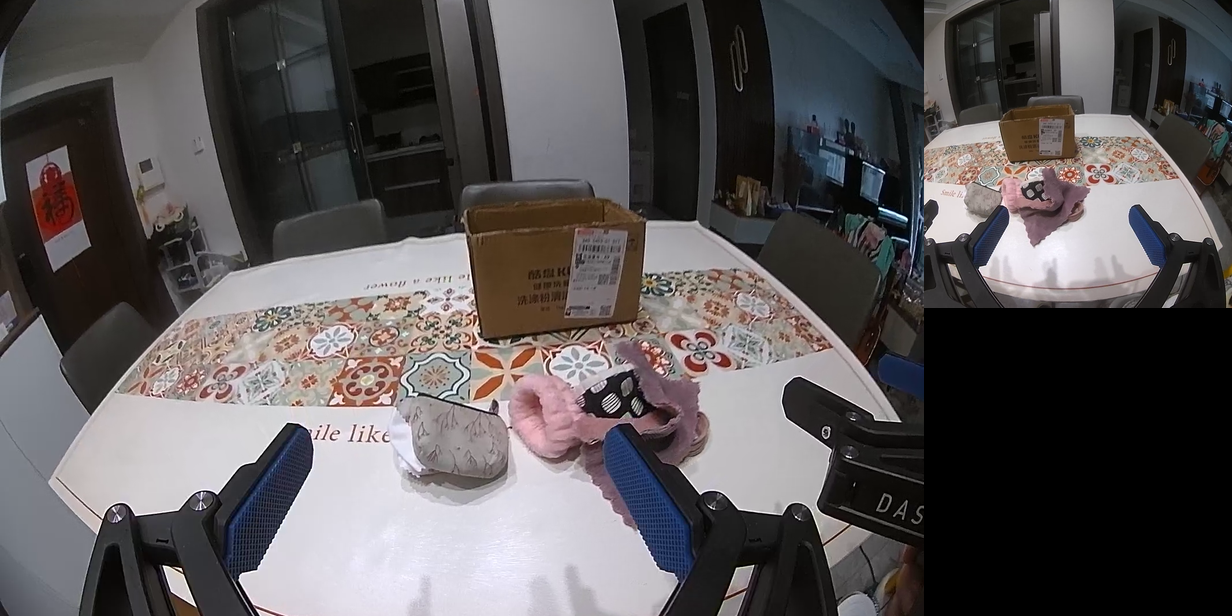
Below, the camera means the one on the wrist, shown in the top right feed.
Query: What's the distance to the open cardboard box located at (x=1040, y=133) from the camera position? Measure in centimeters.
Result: Depth: 42.2 centimeters.
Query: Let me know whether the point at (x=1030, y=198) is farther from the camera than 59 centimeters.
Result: nope
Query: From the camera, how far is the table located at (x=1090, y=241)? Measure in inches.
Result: That's 10.1 inches.
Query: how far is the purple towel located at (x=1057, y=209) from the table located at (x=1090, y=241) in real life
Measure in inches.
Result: It comes to 4.0 inches.
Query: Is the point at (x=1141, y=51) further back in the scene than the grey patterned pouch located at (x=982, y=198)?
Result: yep
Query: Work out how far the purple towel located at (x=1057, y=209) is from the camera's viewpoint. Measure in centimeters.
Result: It's 29.6 centimeters away.
